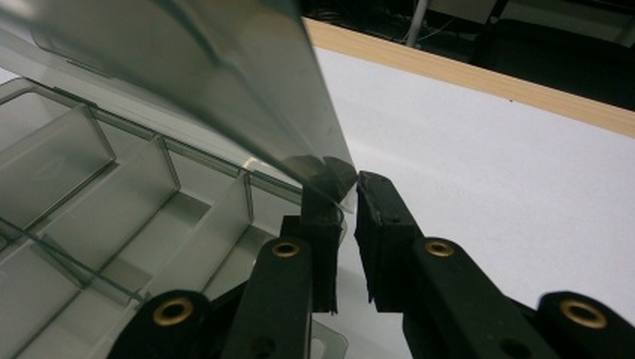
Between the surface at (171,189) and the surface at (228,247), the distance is 50 mm.
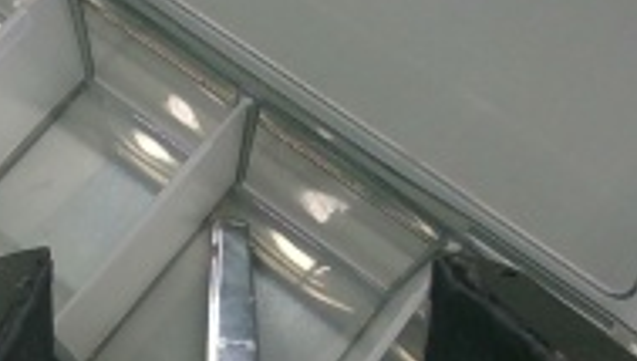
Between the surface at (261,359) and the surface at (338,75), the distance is 79 mm.
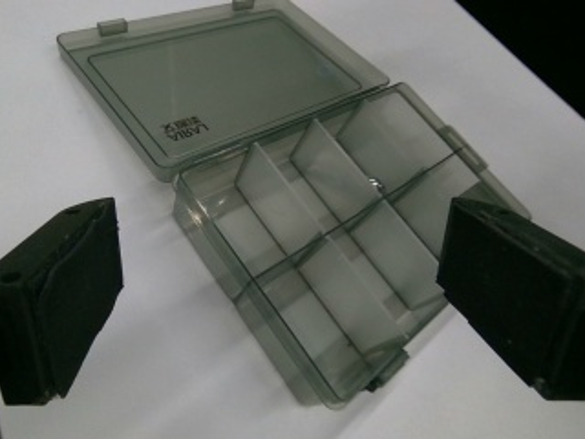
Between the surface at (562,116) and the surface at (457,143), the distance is 261 mm.
